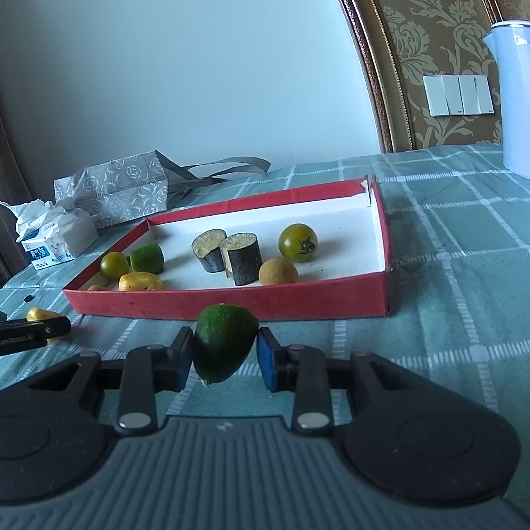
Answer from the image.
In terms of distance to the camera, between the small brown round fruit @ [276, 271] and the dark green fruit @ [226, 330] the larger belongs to the small brown round fruit.
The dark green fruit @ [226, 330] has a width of 2.3 centimetres.
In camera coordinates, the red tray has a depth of 17.2 centimetres.
